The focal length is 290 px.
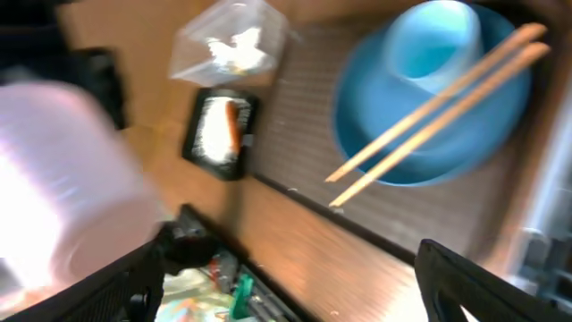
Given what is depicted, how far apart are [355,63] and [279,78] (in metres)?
0.21

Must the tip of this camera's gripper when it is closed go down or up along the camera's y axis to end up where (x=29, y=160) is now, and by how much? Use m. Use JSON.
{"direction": "up", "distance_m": 0.034}

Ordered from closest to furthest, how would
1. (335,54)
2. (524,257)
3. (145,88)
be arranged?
(524,257) → (335,54) → (145,88)

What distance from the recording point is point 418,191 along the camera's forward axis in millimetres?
331

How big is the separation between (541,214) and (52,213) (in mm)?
258

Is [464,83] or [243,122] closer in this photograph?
[464,83]

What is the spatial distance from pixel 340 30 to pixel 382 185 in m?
0.26

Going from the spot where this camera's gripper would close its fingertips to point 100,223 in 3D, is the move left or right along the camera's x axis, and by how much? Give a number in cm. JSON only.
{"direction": "left", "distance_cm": 7.6}

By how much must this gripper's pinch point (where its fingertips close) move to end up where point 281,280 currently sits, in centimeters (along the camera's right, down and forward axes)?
(-0.3, 16.0, 37.1)

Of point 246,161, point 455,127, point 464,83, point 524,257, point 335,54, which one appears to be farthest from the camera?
point 246,161

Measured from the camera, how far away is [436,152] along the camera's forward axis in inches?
12.61

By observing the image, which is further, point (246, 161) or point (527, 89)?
point (246, 161)

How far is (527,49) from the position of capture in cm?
23.3

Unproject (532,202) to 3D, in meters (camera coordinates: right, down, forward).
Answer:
(0.222, 0.038, 0.256)

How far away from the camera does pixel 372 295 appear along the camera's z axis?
0.35m

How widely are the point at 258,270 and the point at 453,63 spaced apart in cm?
42.4

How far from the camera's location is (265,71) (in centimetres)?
59.5

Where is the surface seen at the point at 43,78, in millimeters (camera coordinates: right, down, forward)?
(-157, -53, 188)

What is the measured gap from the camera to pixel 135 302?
0.08 m

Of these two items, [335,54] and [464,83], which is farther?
[335,54]

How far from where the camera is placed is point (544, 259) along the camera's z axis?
0.615 ft

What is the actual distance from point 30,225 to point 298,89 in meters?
0.45

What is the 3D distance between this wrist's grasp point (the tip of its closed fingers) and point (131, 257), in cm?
4.5

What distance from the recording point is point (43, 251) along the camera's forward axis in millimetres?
111

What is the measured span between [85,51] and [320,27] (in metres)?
0.38

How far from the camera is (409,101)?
1.161ft

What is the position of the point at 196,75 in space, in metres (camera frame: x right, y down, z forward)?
(-0.211, -0.203, 0.701)
